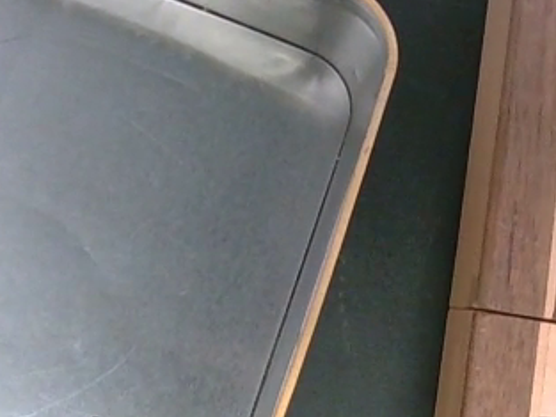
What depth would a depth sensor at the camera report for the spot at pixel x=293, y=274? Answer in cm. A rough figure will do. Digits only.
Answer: 23
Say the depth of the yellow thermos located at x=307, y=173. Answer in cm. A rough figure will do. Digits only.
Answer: No yellow thermos in view
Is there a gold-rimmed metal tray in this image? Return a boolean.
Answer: True
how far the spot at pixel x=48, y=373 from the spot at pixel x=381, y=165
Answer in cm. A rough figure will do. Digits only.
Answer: 13
